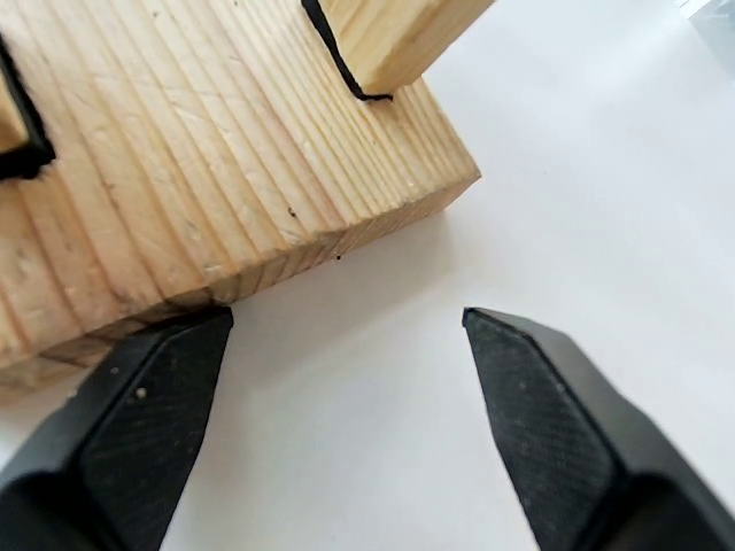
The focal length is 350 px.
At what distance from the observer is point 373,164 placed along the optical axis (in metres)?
0.107

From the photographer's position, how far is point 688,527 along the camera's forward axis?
4.4cm

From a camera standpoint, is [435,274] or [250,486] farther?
[435,274]

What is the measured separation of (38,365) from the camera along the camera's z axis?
67mm

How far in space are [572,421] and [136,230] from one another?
9.1cm

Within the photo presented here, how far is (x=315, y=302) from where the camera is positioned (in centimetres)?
10.7

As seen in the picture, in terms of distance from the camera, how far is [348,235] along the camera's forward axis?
0.103 m

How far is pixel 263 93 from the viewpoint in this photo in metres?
0.099

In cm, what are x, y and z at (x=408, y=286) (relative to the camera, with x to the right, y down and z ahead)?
(1.7, -0.3, 12.1)

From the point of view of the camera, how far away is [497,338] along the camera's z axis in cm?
8.1

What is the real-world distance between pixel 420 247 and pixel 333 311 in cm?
4.3

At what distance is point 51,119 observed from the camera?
7.4 cm

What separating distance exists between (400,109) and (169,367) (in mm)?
105

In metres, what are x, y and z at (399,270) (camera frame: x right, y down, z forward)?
(0.014, -0.009, 0.122)

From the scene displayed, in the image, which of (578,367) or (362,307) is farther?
(362,307)

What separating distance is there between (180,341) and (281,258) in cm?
3.0

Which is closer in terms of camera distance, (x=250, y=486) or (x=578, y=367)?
(x=578, y=367)

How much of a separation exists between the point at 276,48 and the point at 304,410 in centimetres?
10.7

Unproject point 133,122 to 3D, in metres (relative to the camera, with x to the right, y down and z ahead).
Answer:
(-0.052, -0.041, 0.081)

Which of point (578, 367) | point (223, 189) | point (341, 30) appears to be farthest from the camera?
point (341, 30)

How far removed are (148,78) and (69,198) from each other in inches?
1.49

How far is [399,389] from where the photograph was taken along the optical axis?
0.107 metres

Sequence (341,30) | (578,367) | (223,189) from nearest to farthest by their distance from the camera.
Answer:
(578,367) → (223,189) → (341,30)
